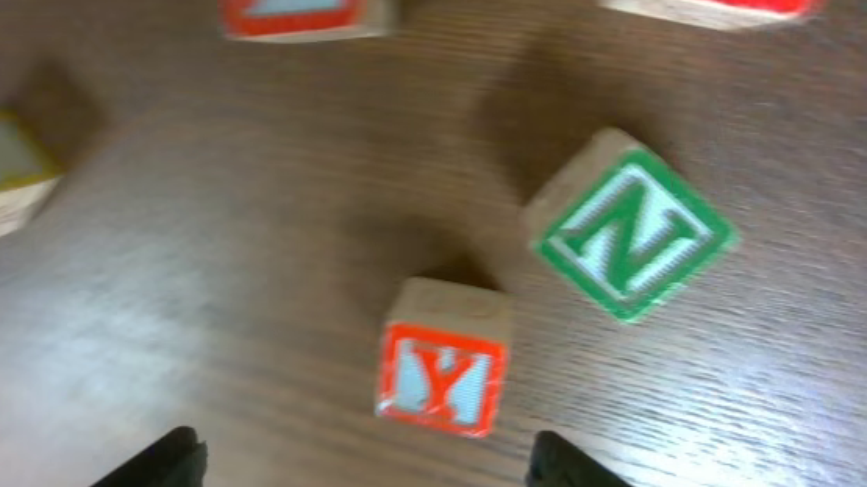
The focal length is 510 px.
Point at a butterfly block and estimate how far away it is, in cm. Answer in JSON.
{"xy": [278, 16], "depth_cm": 10.8}
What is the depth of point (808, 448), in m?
0.145
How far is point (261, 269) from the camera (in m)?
0.169
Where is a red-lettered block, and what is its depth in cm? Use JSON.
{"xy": [445, 351], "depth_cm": 12.6}
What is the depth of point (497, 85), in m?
0.132
